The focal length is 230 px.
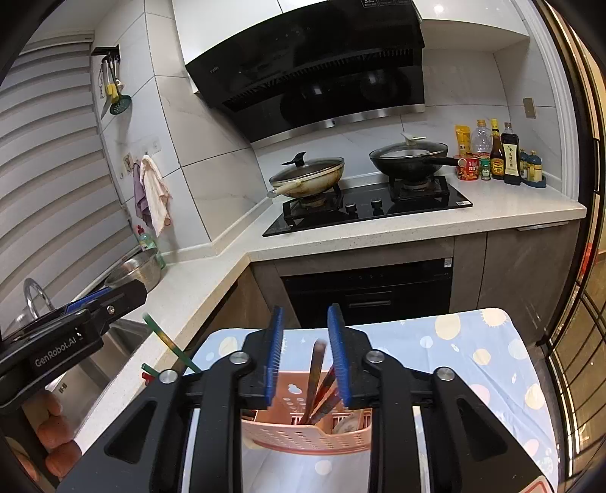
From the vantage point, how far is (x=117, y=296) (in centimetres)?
10.2

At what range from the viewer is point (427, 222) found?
1.973 feet

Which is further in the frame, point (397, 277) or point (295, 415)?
point (397, 277)

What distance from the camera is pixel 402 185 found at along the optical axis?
0.84 meters

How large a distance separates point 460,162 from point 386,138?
608 mm

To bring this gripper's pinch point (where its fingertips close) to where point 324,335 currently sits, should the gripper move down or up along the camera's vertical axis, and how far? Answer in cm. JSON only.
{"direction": "down", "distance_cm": 11.1}

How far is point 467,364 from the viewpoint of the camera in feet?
0.92

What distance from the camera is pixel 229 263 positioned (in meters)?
0.74

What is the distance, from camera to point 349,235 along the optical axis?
2.197 ft

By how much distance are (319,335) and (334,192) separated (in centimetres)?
69.3

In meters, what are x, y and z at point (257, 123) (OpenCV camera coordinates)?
(-0.223, -0.625, 0.976)

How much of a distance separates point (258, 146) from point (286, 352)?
105.0cm

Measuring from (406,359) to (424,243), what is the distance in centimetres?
39.6

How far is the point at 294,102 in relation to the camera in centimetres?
87.5

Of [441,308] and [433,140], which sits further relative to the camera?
[433,140]

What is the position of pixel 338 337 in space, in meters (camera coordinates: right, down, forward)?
(0.014, 0.033, 0.091)

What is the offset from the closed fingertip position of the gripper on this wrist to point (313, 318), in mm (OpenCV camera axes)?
(33, 210, 765)

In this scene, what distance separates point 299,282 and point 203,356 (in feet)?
1.42

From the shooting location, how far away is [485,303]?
65.7 centimetres

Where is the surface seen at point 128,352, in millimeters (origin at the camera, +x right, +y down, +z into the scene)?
(-648, 361, 633)

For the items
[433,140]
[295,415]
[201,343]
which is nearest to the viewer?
[295,415]

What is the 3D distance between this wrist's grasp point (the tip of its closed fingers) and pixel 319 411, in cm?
10.1

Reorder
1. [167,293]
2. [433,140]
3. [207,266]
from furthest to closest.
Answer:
[433,140] → [207,266] → [167,293]

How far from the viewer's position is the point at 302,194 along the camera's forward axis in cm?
87.2

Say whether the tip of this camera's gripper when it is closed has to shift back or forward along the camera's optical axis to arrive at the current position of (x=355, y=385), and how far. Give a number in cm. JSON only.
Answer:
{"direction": "back", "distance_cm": 6.3}

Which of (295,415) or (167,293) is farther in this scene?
(167,293)

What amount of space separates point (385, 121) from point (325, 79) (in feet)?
1.17
